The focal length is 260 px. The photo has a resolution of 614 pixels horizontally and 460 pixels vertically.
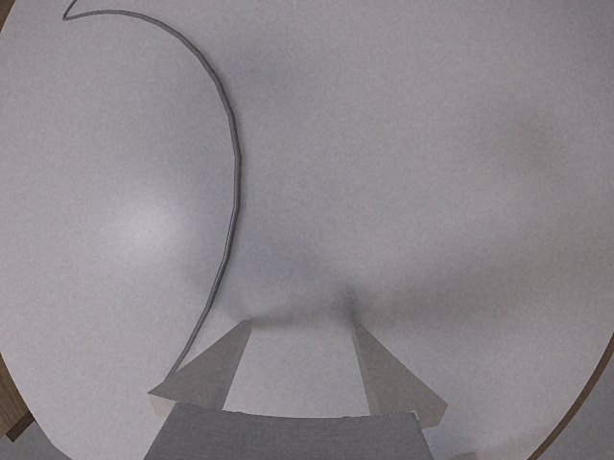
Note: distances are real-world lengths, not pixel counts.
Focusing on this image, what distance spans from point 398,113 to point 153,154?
0.144 meters

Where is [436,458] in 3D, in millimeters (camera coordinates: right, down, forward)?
(145, 256, 183)

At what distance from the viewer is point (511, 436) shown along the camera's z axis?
0.607 feet

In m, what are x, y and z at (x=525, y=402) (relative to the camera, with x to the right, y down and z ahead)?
(0.248, 0.196, 0.171)

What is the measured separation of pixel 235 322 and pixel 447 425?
220mm

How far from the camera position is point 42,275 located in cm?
14.8

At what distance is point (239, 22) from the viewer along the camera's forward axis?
117mm

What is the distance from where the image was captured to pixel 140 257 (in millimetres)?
143

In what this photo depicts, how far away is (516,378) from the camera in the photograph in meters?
0.162

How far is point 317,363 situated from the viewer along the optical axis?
154mm

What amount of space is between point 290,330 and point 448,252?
10.7 centimetres

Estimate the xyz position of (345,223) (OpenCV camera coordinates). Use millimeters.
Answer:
(21, -3, 138)

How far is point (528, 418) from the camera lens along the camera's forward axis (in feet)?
0.588

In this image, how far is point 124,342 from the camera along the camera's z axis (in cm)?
15.6

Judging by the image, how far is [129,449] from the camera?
192 millimetres
